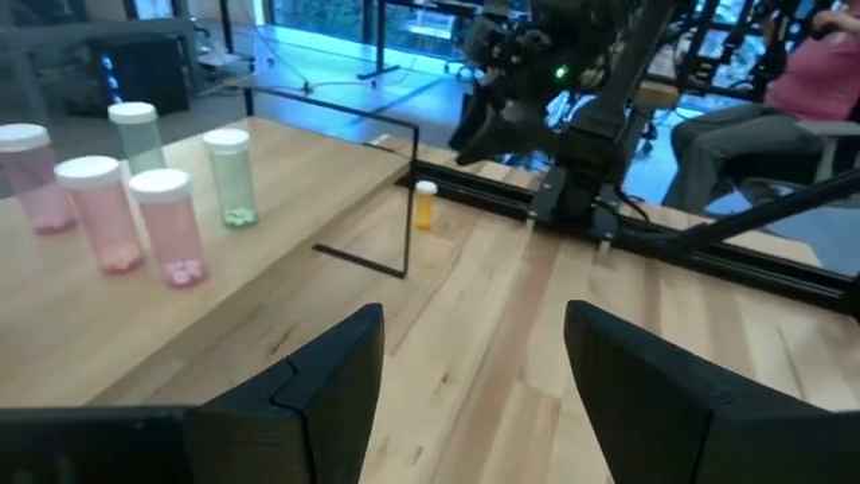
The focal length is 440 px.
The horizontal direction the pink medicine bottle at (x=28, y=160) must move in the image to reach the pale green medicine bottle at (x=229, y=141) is right.
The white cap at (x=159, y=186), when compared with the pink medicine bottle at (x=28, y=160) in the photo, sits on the right.
